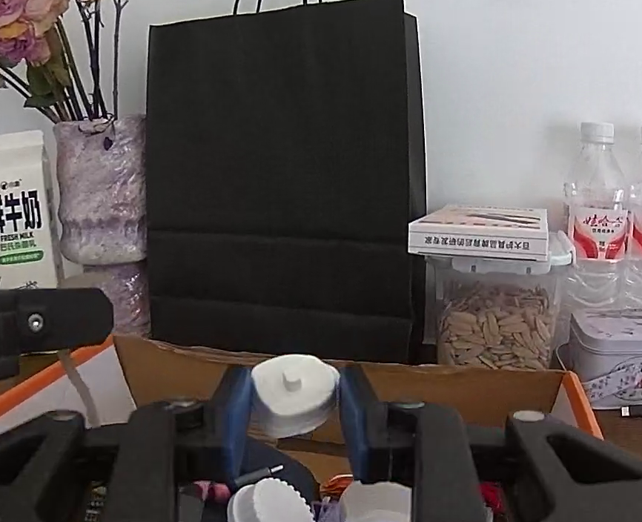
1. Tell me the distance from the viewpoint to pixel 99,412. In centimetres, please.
It's about 36.4 cm away.
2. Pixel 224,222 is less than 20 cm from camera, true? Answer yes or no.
No
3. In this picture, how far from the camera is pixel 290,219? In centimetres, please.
I'd say 46.4 cm.
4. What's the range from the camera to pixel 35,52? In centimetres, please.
Estimated at 42.9 cm.
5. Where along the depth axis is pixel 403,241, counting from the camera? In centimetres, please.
43.1 cm or so.
